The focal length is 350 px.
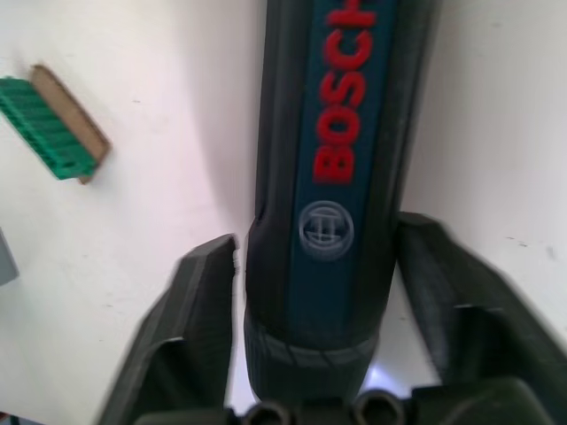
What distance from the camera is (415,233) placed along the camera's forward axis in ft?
0.27

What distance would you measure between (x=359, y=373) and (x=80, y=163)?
0.13 metres

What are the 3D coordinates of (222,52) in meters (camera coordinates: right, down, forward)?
(-0.019, -0.048, 0.106)

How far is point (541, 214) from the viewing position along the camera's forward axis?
0.09m

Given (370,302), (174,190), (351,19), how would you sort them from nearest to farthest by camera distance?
(351,19) → (370,302) → (174,190)

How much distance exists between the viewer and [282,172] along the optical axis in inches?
2.97

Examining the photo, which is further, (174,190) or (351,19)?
(174,190)

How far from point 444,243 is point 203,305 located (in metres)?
0.06

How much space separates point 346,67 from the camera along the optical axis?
0.07m

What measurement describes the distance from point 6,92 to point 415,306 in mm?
163

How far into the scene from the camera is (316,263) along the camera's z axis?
0.259ft

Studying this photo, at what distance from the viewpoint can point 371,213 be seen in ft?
0.25

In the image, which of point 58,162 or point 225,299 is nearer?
point 225,299

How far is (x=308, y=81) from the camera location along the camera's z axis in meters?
0.07

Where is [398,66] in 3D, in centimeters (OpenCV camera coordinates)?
(2.2, -2.8, 6.6)

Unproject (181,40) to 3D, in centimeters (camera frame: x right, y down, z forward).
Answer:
(-3.3, -5.4, 11.0)

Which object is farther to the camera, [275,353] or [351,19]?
[275,353]

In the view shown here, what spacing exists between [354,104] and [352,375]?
72 mm

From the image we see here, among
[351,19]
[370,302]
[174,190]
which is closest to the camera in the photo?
[351,19]

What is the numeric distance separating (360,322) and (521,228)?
5.1 cm

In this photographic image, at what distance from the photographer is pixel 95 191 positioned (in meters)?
0.15

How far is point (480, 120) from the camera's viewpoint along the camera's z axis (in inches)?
3.42
